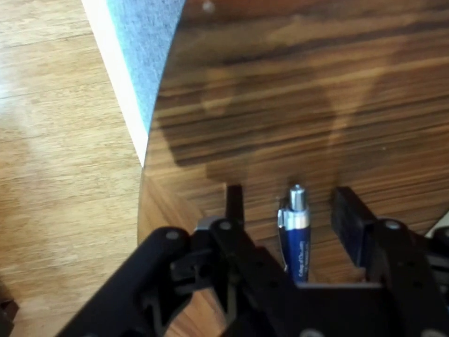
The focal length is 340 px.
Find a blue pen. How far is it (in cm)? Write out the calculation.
Pixel: (299, 251)
Endpoints: (279, 235), (310, 232)
Apparent size = sqrt((310 - 279)^2 + (235 - 232)^2) = 31 px
Actual size: about 1.5 cm
Distance from the camera = focal length * actual size / apparent size = 340 * 1.5 / 31 = 16.5 cm
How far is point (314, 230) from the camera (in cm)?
18.3
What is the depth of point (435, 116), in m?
0.15
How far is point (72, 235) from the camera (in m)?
1.30
